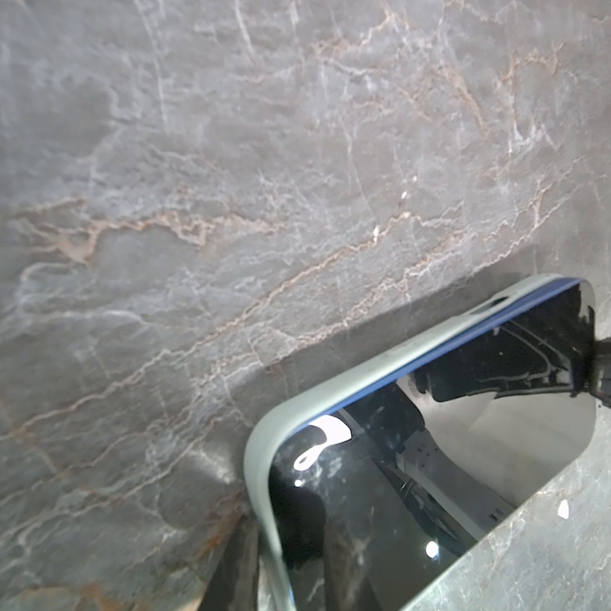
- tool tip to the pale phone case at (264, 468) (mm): 19
